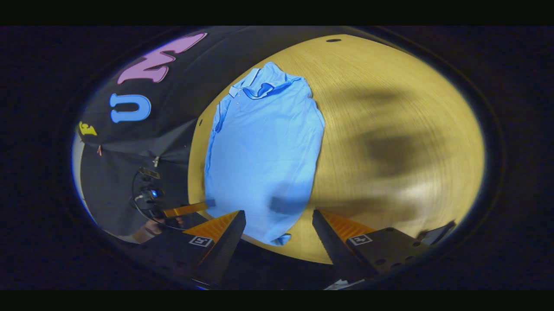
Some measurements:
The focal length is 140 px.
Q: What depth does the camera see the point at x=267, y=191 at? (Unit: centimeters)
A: Depth: 22.4cm.
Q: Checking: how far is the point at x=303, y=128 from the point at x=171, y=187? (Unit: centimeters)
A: Looks like 132.4cm.
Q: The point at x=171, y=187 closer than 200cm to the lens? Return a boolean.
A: true
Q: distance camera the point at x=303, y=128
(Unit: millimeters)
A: Maybe 200mm.
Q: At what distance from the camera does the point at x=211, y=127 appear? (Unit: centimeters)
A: The depth is 53.9cm.
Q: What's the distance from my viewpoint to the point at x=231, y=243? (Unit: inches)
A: Roughly 3.6in from the viewpoint.
